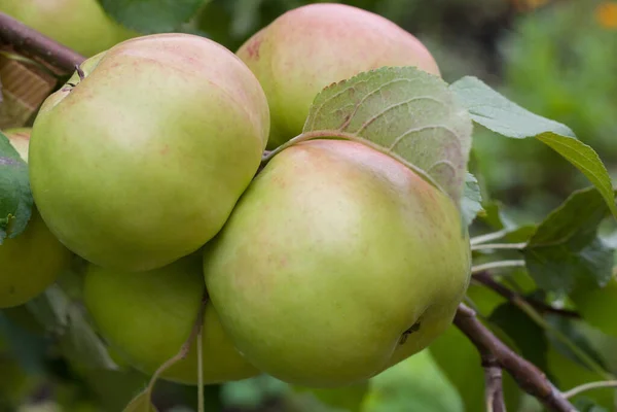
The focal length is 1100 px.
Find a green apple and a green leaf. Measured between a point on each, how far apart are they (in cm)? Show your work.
Green apple: at (337, 264), depth ≈ 31.9 cm
Green leaf: at (400, 121), depth ≈ 32.4 cm
Gap in the image plane ≈ 4.6 cm
Depth gap = 32.4 − 31.9 = 0.5 cm
Distance = √(gap in the image plane² + depth gap²) = √(4.6² + 0.5²) = 4.6 cm
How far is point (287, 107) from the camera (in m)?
0.379
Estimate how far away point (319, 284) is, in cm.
31.9
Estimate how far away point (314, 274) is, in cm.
31.9
